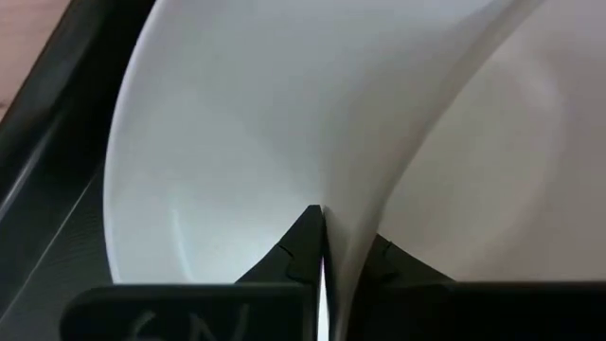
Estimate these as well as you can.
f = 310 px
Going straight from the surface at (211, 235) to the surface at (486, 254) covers 0.12 m.
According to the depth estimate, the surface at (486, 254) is 0.14 m from the camera.
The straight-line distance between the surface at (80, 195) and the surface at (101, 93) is 0.04 m.
